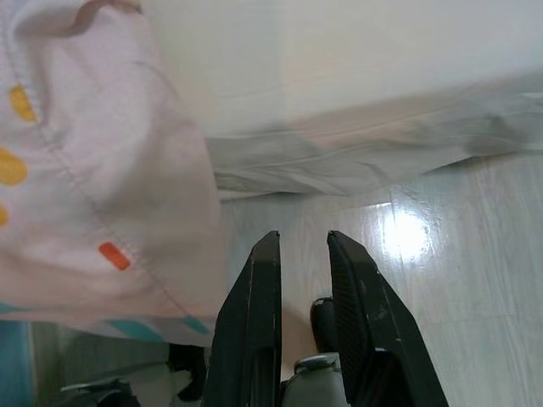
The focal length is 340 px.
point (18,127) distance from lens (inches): 5
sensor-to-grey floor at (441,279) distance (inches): 23
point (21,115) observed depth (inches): 5
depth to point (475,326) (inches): 22
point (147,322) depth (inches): 7
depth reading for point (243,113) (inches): 8
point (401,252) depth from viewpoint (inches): 23
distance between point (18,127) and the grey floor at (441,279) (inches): 24
